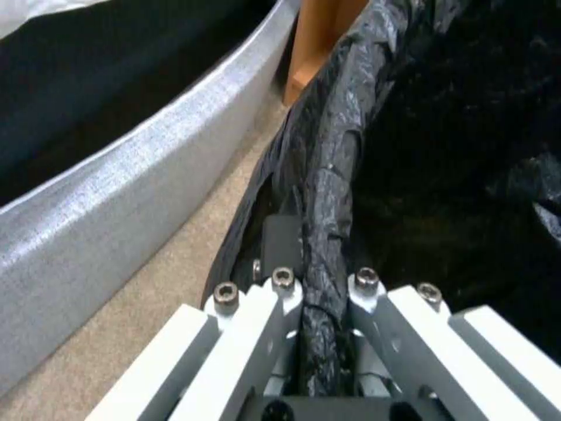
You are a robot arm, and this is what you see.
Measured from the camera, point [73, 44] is 25.9 cm away.
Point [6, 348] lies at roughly 31.6 cm from the camera.
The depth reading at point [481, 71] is 17.2 cm.
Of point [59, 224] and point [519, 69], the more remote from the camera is point [59, 224].
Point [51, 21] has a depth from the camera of 23.6 cm.
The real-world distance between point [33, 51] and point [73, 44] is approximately 3.3 cm.
